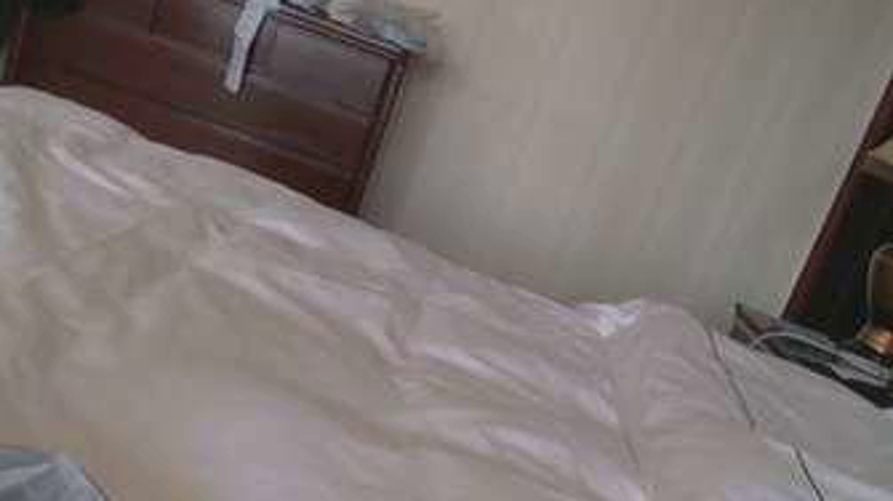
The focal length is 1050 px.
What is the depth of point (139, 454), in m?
0.76
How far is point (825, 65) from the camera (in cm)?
362.6
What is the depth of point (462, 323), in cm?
143.1
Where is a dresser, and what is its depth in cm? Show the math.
Location: (139, 54)
Endpoints: (72, 13), (380, 135)
Size in the image = √((380 − 72)² + (135 − 13)²) = 331 px
Physical size ≈ 100.0 cm
Distance = focal length × physical size ÷ size in the image = 1050 × 100.0 ÷ 331 = 317.2 cm
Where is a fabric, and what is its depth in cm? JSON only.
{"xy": [473, 470], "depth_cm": 90.8}
